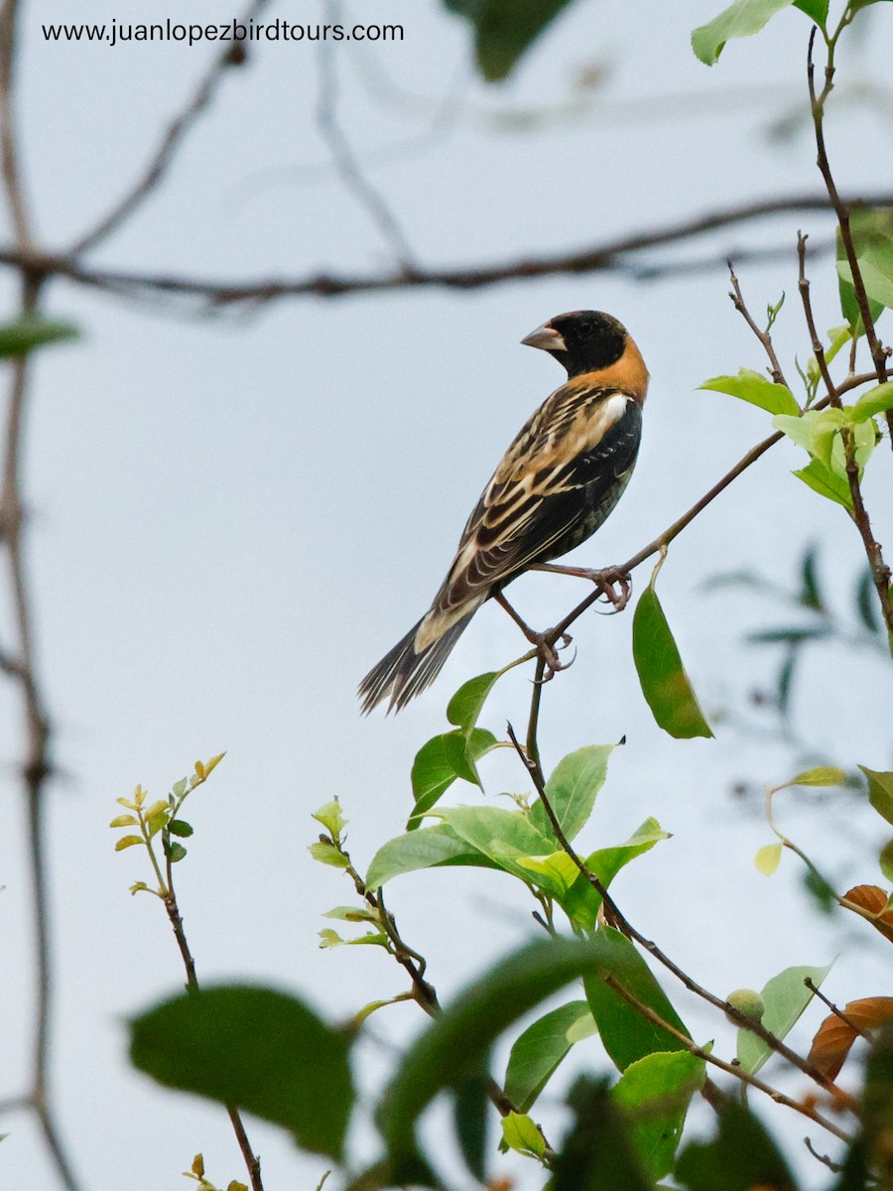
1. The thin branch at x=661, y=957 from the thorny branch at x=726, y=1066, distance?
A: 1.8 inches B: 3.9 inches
B: 3.9 inches
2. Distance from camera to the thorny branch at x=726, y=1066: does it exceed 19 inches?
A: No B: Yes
B: Yes
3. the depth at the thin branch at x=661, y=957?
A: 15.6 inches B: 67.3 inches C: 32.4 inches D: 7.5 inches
C: 32.4 inches
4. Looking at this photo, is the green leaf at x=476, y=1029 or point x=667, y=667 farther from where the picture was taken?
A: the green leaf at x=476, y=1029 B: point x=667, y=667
B: point x=667, y=667
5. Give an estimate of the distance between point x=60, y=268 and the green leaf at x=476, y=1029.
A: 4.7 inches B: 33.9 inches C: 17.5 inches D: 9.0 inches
D: 9.0 inches
